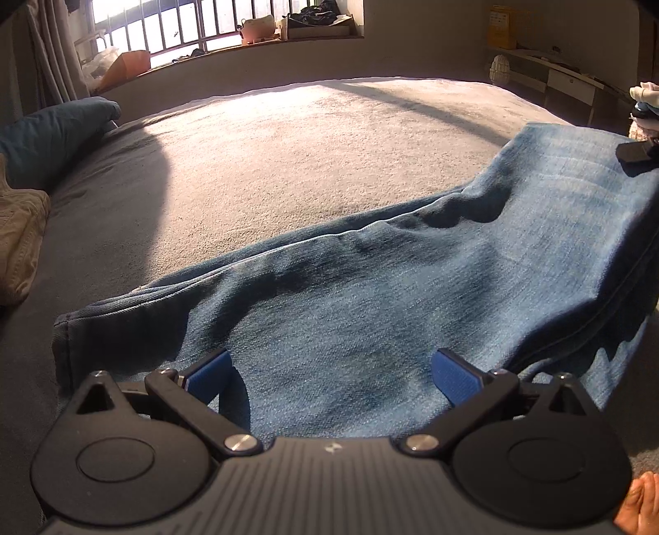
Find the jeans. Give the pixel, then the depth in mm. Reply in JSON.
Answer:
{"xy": [370, 312], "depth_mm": 164}

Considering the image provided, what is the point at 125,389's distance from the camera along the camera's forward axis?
0.257 ft

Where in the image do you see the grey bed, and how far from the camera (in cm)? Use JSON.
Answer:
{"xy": [288, 164], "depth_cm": 32.7}

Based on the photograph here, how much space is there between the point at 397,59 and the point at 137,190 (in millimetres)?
1433

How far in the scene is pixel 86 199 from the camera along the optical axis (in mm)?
336

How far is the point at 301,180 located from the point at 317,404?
232 millimetres

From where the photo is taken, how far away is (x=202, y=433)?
2.45 inches

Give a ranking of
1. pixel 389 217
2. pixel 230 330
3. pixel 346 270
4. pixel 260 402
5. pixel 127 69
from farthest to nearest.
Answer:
pixel 127 69 → pixel 389 217 → pixel 346 270 → pixel 230 330 → pixel 260 402

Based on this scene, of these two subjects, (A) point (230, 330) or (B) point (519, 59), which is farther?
(B) point (519, 59)

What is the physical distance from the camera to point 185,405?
0.071 m

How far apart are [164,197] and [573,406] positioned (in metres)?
0.376

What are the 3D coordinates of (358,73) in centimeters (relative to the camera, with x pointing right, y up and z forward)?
(12.8, 99.9, 122.5)

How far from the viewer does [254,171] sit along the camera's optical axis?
0.321 m

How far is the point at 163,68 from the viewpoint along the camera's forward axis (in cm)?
98.5

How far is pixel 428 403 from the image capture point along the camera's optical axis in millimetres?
129

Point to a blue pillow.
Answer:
(49, 136)

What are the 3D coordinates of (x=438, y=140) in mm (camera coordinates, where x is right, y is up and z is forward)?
(146, 194, 373)

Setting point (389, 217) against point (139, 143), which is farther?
point (139, 143)

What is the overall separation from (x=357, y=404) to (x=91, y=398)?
109 millimetres

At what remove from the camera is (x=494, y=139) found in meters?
0.392
